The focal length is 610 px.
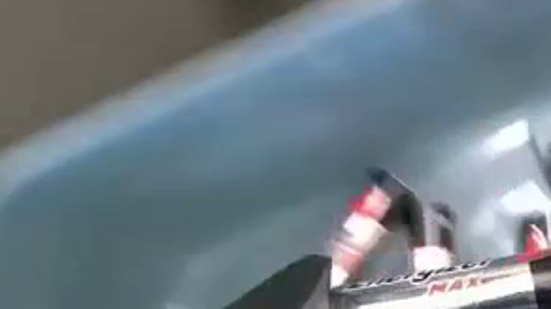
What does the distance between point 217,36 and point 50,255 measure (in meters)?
0.083

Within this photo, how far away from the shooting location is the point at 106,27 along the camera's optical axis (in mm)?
203

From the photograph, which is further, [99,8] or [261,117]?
[99,8]

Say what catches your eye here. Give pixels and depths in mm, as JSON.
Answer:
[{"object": "battery", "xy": [470, 302], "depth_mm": 91}]

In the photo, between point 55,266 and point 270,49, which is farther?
point 55,266

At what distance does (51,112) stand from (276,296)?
139 mm

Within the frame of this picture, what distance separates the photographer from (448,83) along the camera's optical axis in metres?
0.146

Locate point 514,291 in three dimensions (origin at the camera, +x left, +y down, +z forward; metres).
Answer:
(-0.037, 0.021, 0.089)

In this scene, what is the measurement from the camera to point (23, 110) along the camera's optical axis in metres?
0.208

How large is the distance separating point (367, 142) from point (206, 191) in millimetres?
43

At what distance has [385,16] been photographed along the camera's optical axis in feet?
0.358

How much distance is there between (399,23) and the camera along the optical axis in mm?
113

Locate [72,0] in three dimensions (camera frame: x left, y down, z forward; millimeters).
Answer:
(62, -49, 211)

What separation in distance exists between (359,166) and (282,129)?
0.038 meters

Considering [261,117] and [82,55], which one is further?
[82,55]

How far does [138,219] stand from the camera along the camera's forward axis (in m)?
0.150

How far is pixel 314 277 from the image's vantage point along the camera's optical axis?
9.5cm

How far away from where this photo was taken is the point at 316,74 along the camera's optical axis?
0.395ft
